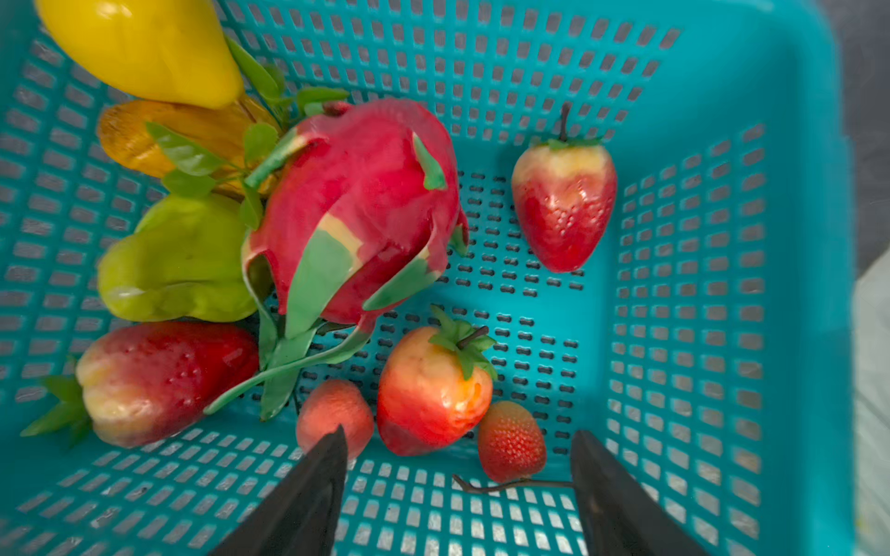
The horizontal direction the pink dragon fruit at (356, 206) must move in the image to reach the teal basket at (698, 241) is right.
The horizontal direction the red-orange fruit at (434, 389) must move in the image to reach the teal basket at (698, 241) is right.
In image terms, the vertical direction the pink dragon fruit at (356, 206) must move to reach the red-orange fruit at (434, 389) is down.
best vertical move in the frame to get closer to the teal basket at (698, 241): up
